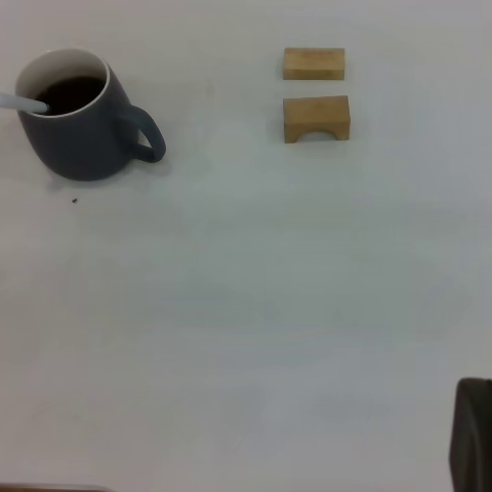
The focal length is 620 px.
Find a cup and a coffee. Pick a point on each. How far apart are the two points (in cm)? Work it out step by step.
Cup: at (85, 144), depth: about 53.0 cm
Coffee: at (70, 94), depth: about 54.7 cm
Difference in the image plane: about 4.9 cm
Depth difference = 54.7 - 53.0 = 1.7 cm
Total distance = sqrt(difference in the image plane^2 + depth difference^2) = sqrt(4.9^2 + 1.7^2) = 5.2 cm
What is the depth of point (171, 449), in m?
0.453
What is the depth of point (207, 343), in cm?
49.1
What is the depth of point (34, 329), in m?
0.502
